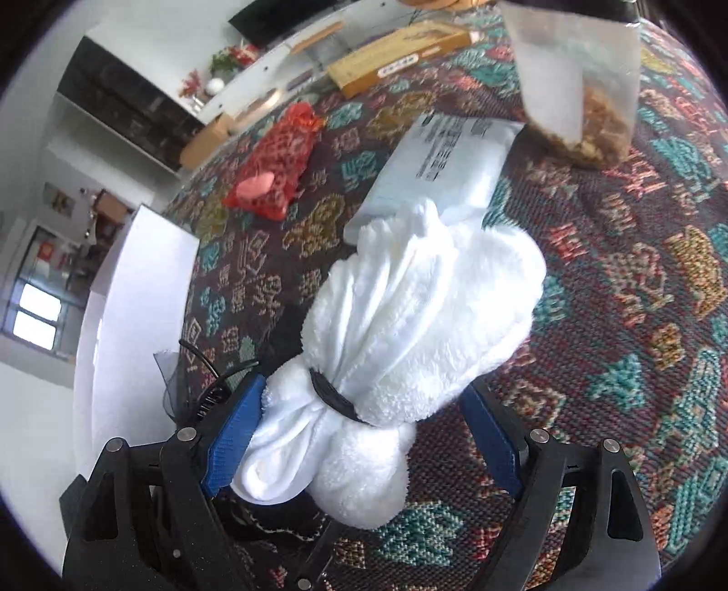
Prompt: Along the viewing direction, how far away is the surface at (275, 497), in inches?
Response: 3.5 inches.

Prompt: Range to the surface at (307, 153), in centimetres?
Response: 24.1 centimetres.

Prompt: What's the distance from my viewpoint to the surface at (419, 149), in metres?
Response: 0.157 metres.

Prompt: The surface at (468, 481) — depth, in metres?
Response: 0.105 metres.

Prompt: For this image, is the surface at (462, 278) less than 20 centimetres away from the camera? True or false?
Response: True.

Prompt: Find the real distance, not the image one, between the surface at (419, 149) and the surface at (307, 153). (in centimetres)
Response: 13.0 centimetres.

